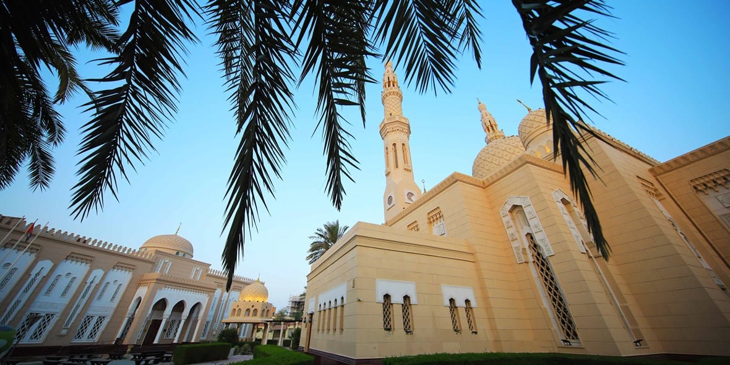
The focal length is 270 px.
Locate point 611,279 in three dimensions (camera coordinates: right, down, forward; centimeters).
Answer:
(669, 263, 727)

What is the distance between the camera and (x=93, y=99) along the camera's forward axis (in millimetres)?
1890

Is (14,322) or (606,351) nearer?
(606,351)

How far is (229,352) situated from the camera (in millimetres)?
16688

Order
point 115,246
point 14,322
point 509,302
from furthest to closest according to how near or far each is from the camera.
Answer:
point 115,246
point 14,322
point 509,302

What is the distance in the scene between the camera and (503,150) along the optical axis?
13383mm

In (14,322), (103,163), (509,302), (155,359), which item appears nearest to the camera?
(103,163)

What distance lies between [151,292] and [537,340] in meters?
21.0

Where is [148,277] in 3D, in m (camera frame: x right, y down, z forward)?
(-14.51, 6.35, 17.92)

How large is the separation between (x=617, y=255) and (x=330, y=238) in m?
15.3

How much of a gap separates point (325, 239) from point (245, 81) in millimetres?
17757

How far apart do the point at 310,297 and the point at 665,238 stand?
36.4 ft

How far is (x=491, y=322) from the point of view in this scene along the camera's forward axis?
297 inches

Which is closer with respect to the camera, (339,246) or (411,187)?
(339,246)

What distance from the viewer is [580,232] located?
26.5 ft

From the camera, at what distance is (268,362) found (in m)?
5.48

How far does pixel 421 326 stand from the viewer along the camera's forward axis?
6742 millimetres

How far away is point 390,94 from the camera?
19.0 meters

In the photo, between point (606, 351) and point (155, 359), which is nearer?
point (606, 351)

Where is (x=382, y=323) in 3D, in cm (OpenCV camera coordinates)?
(42, 336, 638)

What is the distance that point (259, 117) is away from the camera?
1851 millimetres

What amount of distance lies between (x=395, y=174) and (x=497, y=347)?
1020 cm

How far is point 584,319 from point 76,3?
32.4 ft
